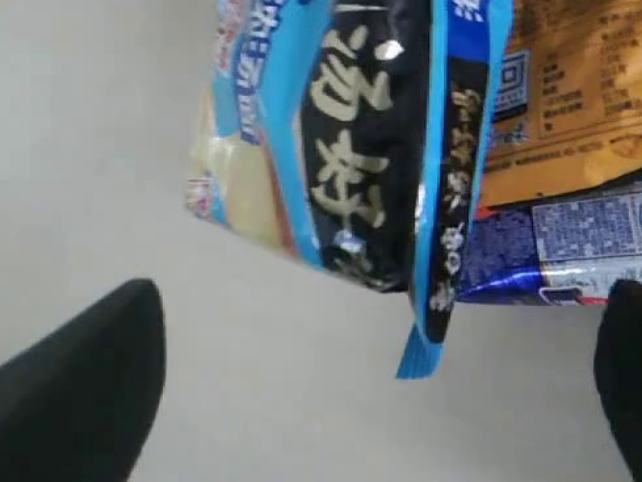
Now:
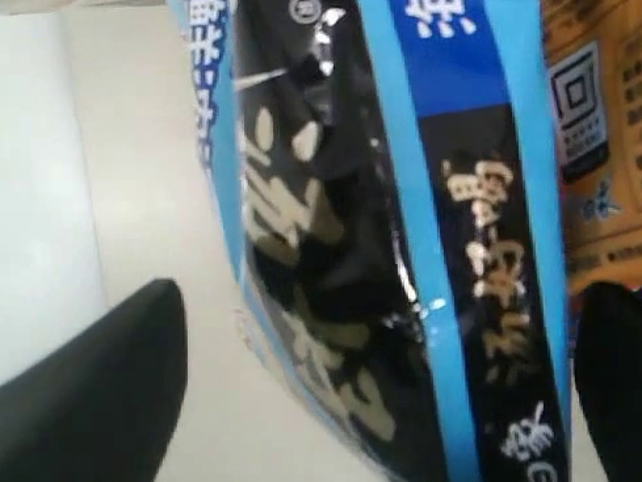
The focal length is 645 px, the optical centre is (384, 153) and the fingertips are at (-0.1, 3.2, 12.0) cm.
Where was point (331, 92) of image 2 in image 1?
[408, 27]
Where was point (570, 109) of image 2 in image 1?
[503, 83]
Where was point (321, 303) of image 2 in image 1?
[361, 144]
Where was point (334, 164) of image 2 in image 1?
[399, 66]
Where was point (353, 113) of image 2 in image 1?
[417, 42]
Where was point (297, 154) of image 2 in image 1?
[377, 55]
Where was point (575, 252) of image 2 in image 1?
[494, 160]
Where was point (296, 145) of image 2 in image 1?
[377, 50]
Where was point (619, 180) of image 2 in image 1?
[531, 123]
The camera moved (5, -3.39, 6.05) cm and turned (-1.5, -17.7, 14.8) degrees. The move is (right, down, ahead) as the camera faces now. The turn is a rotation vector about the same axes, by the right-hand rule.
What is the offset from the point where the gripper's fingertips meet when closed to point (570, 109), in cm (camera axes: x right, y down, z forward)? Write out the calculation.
Same point in image 1: (503, 83)
Lens distortion: small
Without the rotation = (503, 83) rotated by (1.5, 17.7, -14.8) degrees = (700, -2)
Disparity in x = 700 - 570 = 130 px
Pixels from centre = 700 - 384 = 316 px
Depth = (focal length · move right - pixels from centre · move ahead) / disparity = (645 · 5 - 316 · 6.05) / 130 = (3225 - 1911.8) / 130 = 1313.2 / 130 = 10.1 cm
Right of the camera = (x - centre x) · depth / focal length = (570 - 384) · 10.1 / 645 = 2.9 cm
Down from the camera = (y - centre y) · depth / focal length = (109 - 153) · 10.1 / 645 = -0.7 cm
From the fingertips = (right, down, depth) - fingertips = (2.9, -0.7, 10.1) - (-0.1, 3.2, 12.0) = (3.0, -3.9, -1.9) cm
Between the fingers? no
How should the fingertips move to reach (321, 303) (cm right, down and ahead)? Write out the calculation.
Same point in image 1: (361, 144)
Lens distortion: small
Without the rotation = (361, 144) rotated by (1.5, 17.7, -14.8) degrees = (559, 106)
Disparity in x = 559 - 321 = 238 px
Pixels from centre = 559 - 384 = 175 px
Depth = (focal length · move right - pixels from centre · move ahead) / disparity = (645 · 5 - 175 · 6.05) / 238 = (3225 - 1058.75) / 238 = 2166.25 / 238 = 9.1 cm
Right of the camera = (x - centre x) · depth / focal length = (321 - 384) · 9.1 / 645 = -0.9 cm
Down from the camera = (y - centre y) · depth / focal length = (303 - 153) · 9.1 / 645 = 2.1 cm
From the fingertips = (right, down, depth) - fingertips = (-0.9, 2.1, 9.1) - (-0.1, 3.2, 12.0) = (-0.8, -1.1, -2.9) cm
Between the fingers? no
